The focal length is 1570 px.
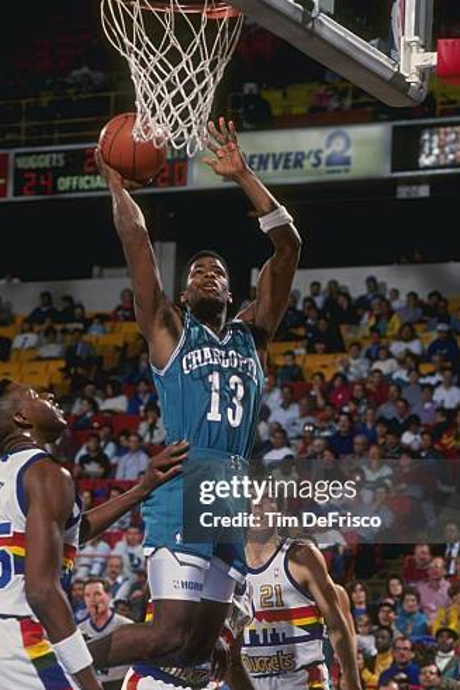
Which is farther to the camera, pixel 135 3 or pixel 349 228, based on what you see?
pixel 349 228

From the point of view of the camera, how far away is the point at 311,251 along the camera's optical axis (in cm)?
1876

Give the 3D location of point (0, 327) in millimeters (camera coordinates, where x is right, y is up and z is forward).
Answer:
(-2496, 191, 17174)

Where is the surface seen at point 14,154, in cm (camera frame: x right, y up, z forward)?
(-243, 215, 1780)

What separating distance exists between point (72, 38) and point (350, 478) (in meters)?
10.0

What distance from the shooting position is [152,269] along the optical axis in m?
7.27

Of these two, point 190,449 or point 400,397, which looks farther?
point 400,397

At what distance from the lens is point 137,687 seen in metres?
7.22

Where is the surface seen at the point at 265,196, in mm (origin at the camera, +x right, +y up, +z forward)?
(170, 718, 7622)

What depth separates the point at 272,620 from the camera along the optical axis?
26.6ft

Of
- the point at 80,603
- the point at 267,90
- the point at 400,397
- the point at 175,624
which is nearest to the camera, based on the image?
the point at 175,624

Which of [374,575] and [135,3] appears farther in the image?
[374,575]

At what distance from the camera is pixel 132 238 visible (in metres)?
7.21

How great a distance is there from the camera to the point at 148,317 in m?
7.39

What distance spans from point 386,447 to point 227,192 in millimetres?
4965

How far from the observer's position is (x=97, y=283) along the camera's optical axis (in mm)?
18260

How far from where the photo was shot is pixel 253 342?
7656mm

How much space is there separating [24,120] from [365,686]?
10040 millimetres

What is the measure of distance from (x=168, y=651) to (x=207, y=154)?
1015cm

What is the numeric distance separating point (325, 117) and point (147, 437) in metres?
4.72

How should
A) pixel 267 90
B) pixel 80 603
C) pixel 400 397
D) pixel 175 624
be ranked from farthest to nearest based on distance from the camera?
pixel 267 90 > pixel 400 397 > pixel 80 603 > pixel 175 624

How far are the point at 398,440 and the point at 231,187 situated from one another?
4.69m

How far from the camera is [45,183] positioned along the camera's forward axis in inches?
689
